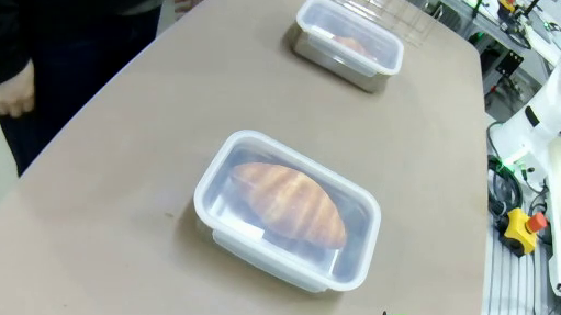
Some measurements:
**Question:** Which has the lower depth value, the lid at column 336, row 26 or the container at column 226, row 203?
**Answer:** Looks like the container.

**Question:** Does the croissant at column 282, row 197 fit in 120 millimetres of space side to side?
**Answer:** Yes

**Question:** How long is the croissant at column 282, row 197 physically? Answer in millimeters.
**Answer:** Roughly 122 millimetres at its longest.

